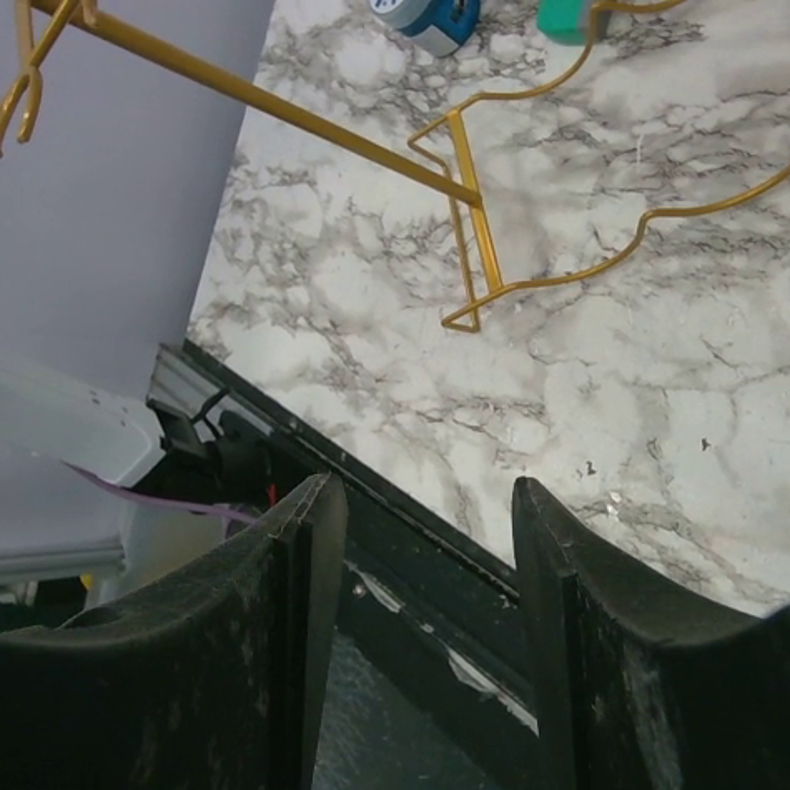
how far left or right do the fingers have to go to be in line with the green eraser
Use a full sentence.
The sideways correction needed to align the end effector with the green eraser is 9 centimeters right.
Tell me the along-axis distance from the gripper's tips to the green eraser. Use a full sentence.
The gripper's remaining advance to be level with the green eraser is 42 centimeters.
